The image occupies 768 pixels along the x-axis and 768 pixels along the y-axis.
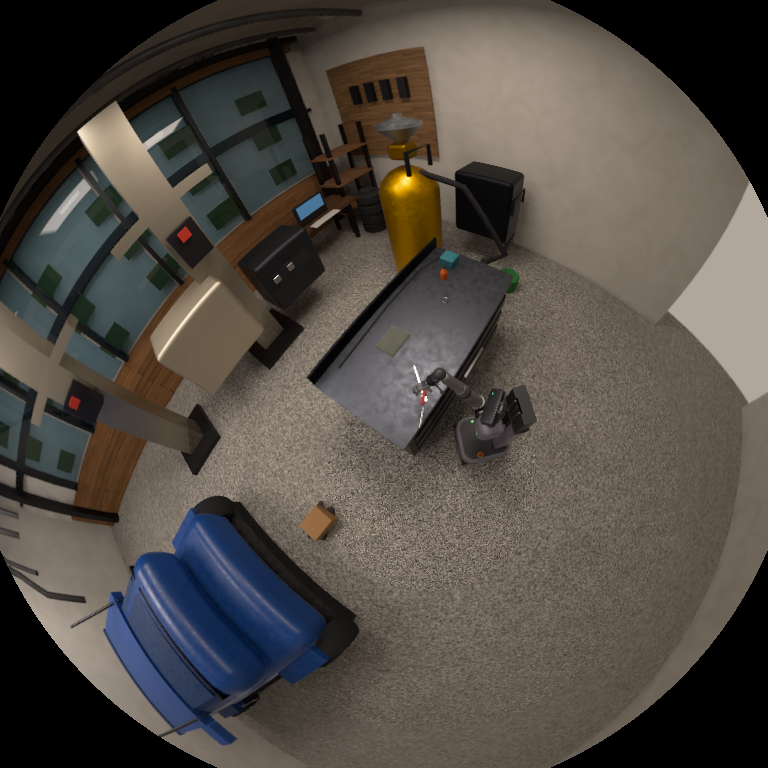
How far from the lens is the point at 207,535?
5.011ft

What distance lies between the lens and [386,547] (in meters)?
1.951

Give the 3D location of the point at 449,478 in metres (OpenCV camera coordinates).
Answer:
(0.590, 0.851, 2.110)

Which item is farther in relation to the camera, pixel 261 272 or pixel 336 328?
pixel 336 328

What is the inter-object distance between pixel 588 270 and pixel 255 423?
4.969 m

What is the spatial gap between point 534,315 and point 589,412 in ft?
4.292

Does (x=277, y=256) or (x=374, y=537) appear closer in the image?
(x=374, y=537)

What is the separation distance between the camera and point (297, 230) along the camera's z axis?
2226mm

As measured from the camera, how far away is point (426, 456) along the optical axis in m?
2.232

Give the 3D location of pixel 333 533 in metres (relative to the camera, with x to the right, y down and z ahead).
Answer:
(-0.481, 1.423, 2.078)

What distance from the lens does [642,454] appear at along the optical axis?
1.669 m

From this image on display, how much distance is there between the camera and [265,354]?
9.815ft

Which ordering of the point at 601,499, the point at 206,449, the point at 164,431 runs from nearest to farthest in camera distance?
the point at 601,499
the point at 164,431
the point at 206,449

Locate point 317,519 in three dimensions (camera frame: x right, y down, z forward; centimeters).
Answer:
(-59.8, 121.9, 199.2)

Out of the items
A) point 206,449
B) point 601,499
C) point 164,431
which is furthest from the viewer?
point 206,449

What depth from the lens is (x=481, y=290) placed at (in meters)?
1.828

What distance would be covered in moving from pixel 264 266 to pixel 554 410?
3.245 m

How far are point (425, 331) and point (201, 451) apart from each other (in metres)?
3.083

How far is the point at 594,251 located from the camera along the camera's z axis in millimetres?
2242

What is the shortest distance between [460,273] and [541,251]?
2.239 metres

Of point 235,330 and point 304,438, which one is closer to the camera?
point 235,330

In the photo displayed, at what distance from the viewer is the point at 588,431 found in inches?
77.22

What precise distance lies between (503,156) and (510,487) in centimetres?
385.0
